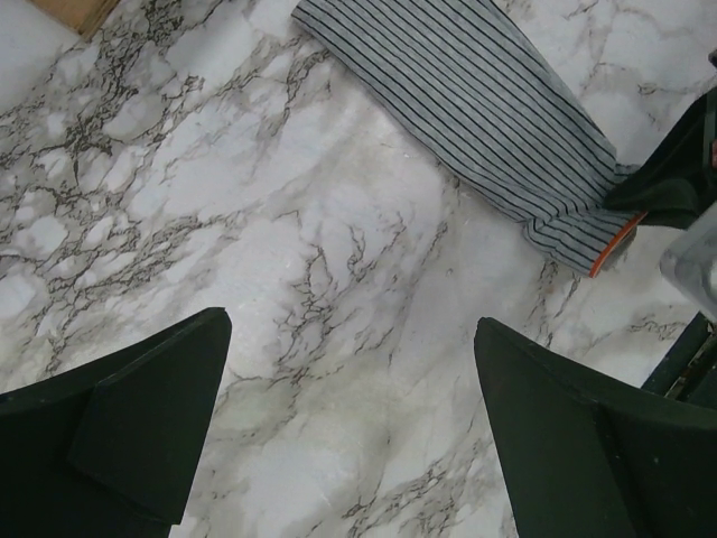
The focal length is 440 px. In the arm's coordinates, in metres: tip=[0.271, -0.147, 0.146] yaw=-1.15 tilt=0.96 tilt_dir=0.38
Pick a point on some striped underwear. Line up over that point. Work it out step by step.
Striped underwear: at (449, 66)
Where the gripper would land: (342, 320)
Offset right in the picture ≈ 0.071 m
Offset up in the picture ≈ 0.166 m
Picture right, in the arm's axes = (cos(yaw), sin(yaw)) = (cos(-1.15), sin(-1.15)) = (0.408, -0.913)
Picture up, in the arm's axes = (-sin(yaw), cos(yaw)) = (0.913, 0.408)
Move = offset right * picture right + offset up * picture up = 0.071 * (0.408, -0.913) + 0.166 * (0.913, 0.408) = (0.181, 0.003) m
Goal = tip + move = (0.271, -0.147) + (0.181, 0.003) = (0.452, -0.144) m
Distance to move = sqrt(0.181^2 + 0.003^2) = 0.181 m
Lined up to begin with (within 0.02 m)? 0.181 >= 0.02, so no
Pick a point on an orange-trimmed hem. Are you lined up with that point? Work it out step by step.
Orange-trimmed hem: at (633, 223)
Where the gripper would land: (342, 320)
Offset right in the picture ≈ 0.167 m
Offset up in the picture ≈ 0.055 m
Picture right, in the arm's axes = (cos(yaw), sin(yaw)) = (cos(-1.15), sin(-1.15)) = (0.408, -0.913)
Picture up, in the arm's axes = (-sin(yaw), cos(yaw)) = (0.913, 0.408)
Move = offset right * picture right + offset up * picture up = 0.167 * (0.408, -0.913) + 0.055 * (0.913, 0.408) = (0.118, -0.130) m
Goal = tip + move = (0.271, -0.147) + (0.118, -0.130) = (0.389, -0.277) m
Distance to move = sqrt(0.118^2 + (-0.130)^2) = 0.176 m
Lined up (within 0.02 m)? 0.176 >= 0.02, so no
